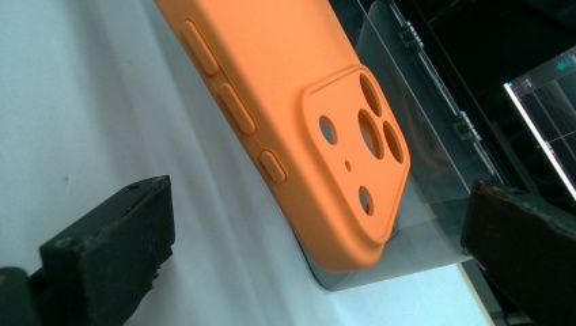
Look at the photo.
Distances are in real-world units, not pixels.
How distant is point x=519, y=264 from point x=254, y=239? Answer in a sentence.
They're about 4.7 in apart.

Which of these two is further from the camera: point x=14, y=97, point x=65, y=41? Tell me briefly.
Point x=65, y=41, by depth.

What's the range from the camera to point x=124, y=133? Tell me briefly.
About 5.3 in from the camera.

